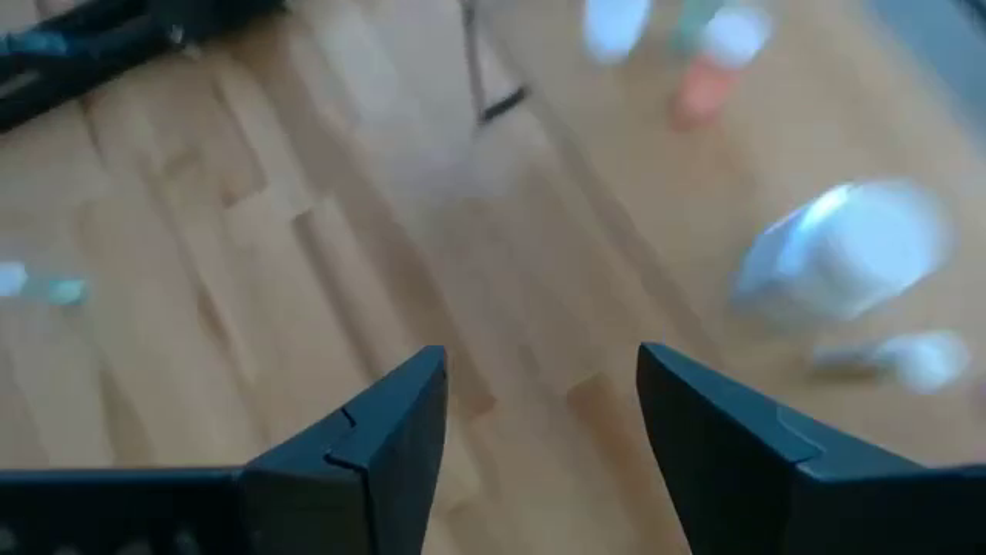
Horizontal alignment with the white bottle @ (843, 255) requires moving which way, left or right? Right.
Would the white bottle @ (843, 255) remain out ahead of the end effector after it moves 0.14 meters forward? No.
